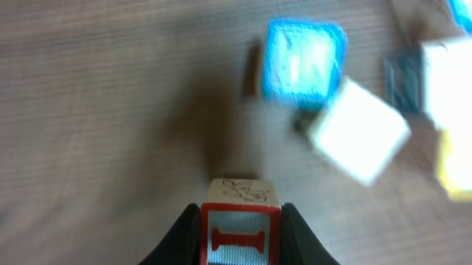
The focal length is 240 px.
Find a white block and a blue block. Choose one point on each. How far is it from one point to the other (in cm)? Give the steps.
White block: at (359, 132), depth ≈ 9.6 cm
Blue block: at (305, 43), depth ≈ 9.0 cm
Offset in the image plane ≈ 4.1 cm
Depth offset = 9.6 - 9.0 = 0.6 cm
Total distance = √(offset in the image plane² + depth offset²) = √(4.1² + 0.6²) = 4.1 cm
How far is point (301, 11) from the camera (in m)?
0.117
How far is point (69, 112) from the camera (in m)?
0.128
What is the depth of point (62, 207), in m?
0.138
